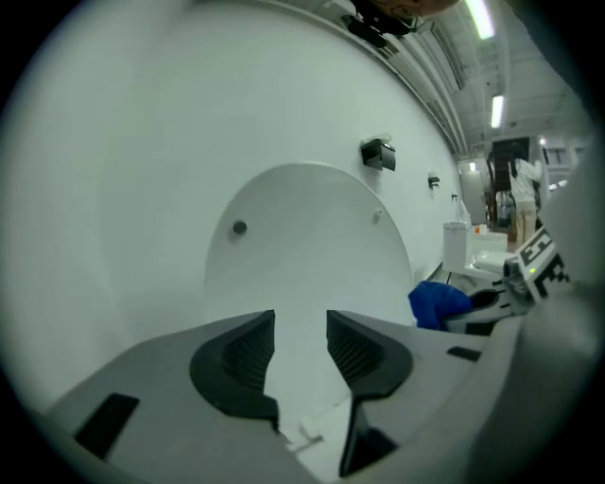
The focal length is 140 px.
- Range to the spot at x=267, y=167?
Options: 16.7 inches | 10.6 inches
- 16.7 inches
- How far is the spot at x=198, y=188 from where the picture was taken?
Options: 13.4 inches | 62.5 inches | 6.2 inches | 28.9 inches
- 13.4 inches
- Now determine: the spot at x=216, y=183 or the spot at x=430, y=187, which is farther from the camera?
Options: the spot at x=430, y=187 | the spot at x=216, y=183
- the spot at x=430, y=187
